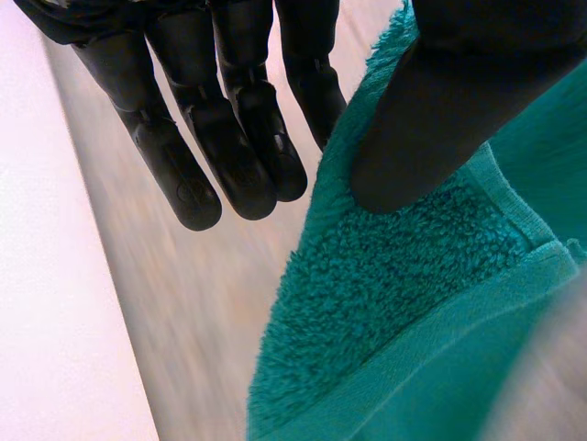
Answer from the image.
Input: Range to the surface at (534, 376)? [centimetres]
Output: approx. 53.5 cm
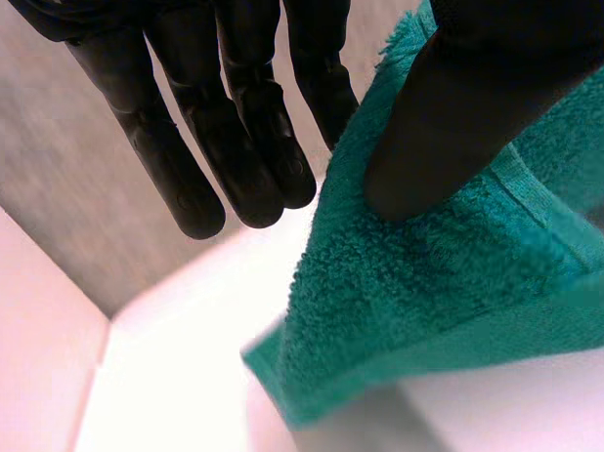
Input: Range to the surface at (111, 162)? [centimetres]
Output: approx. 63.2 cm
